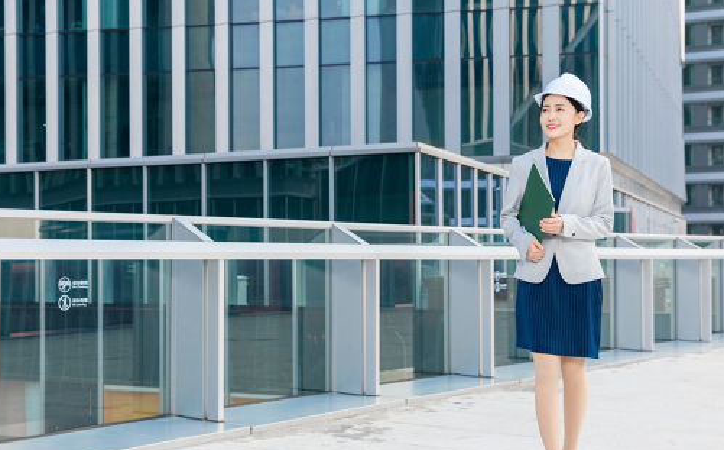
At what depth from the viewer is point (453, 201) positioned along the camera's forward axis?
21.4m

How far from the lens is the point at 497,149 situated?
94.0ft

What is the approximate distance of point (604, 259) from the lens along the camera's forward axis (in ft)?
46.8

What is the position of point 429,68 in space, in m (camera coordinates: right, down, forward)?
(1.78, -4.10, 29.35)

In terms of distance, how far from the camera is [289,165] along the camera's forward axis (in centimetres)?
2238

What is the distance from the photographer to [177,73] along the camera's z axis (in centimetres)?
3024

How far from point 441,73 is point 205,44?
647 cm

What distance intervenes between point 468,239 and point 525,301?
5124 mm

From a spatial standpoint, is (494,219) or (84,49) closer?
(494,219)

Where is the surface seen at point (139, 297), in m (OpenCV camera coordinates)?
(-1.64, 0.53, 8.18)

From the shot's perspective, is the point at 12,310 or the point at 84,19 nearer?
the point at 12,310

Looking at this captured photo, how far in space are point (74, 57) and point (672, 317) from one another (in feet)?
65.4

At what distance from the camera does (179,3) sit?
30.2m

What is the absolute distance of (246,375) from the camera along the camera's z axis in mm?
8932

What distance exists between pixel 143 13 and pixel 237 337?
23306 millimetres

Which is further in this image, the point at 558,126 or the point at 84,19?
the point at 84,19

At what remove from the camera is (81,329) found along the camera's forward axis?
7.59 metres

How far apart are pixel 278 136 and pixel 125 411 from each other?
22330mm

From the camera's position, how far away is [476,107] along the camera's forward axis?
1140 inches

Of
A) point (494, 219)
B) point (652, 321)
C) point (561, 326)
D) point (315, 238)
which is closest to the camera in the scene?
point (561, 326)

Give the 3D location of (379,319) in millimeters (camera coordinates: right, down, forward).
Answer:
(156, 845, 10022)

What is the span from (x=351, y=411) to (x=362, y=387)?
0.82m

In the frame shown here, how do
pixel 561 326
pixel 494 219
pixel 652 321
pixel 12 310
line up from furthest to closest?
1. pixel 494 219
2. pixel 652 321
3. pixel 12 310
4. pixel 561 326
